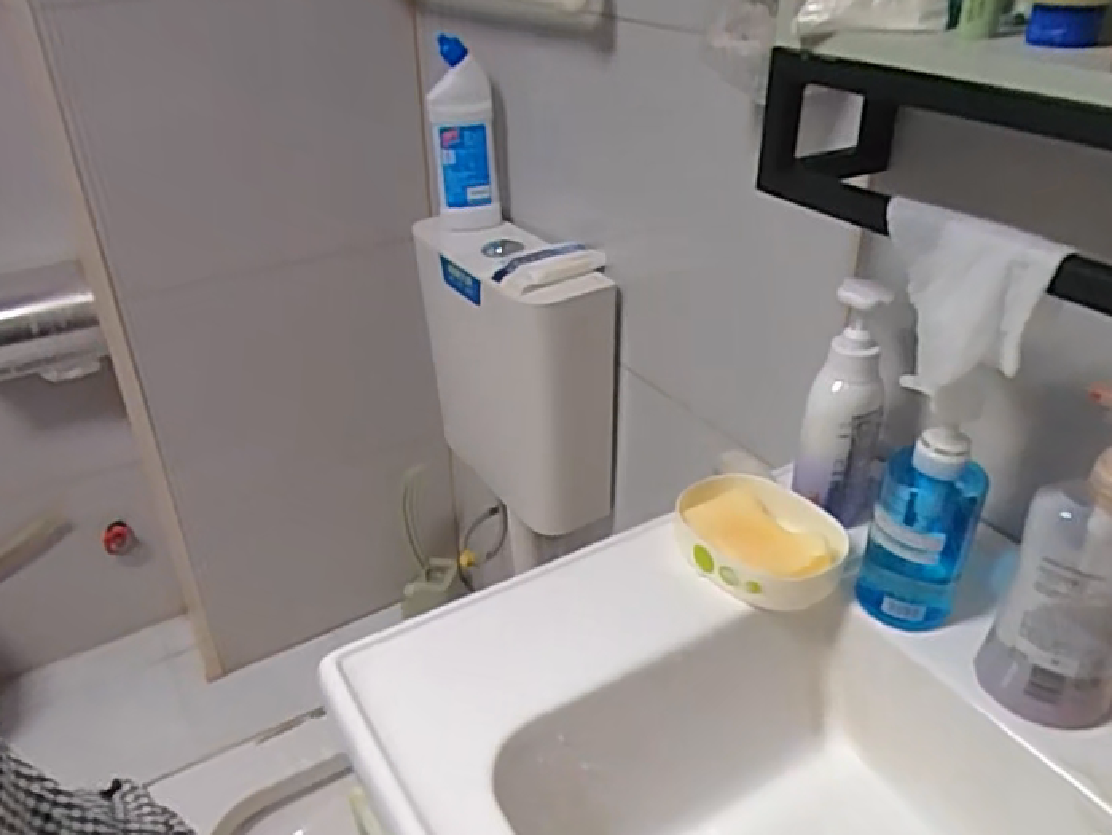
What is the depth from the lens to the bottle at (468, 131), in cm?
119.8
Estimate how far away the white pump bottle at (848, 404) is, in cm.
73.1
